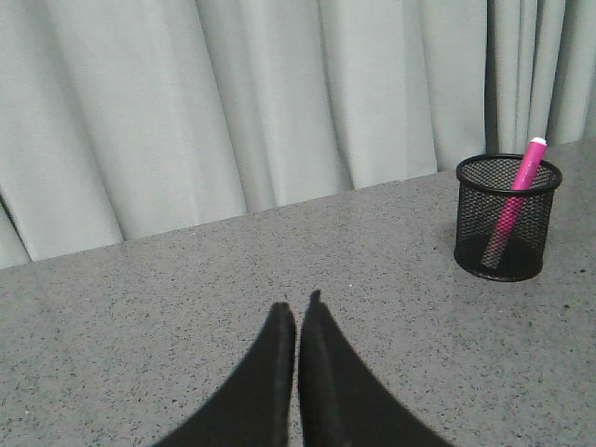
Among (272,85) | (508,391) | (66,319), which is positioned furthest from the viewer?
(272,85)

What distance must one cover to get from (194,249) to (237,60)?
0.227 m

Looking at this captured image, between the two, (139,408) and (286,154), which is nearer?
(139,408)

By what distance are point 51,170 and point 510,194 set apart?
46.6 cm

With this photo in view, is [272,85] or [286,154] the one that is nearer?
[272,85]

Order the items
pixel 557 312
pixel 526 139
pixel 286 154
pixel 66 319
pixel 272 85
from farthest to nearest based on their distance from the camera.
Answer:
1. pixel 526 139
2. pixel 286 154
3. pixel 272 85
4. pixel 66 319
5. pixel 557 312

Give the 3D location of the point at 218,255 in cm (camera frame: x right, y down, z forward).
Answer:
(-9.1, 5.8, 52.3)

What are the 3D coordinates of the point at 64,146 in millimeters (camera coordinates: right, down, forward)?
(-256, -64, 507)

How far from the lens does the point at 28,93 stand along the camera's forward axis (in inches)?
18.55

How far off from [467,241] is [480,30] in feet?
1.090

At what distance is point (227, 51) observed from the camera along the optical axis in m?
0.538

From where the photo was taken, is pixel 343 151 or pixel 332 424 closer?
pixel 332 424

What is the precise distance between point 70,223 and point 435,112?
0.505 meters

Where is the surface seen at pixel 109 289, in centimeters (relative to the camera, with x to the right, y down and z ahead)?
(-19.9, 8.8, 48.6)

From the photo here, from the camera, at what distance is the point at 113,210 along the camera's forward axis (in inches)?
22.64

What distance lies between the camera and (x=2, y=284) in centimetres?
51.4

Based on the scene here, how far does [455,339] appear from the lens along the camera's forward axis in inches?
14.84

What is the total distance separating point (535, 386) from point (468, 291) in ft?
0.357

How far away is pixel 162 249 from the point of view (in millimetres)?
548

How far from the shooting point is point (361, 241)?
0.522m

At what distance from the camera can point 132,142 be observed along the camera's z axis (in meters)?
0.552

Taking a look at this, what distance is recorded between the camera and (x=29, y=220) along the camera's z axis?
52.6 cm

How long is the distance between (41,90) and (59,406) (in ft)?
1.013
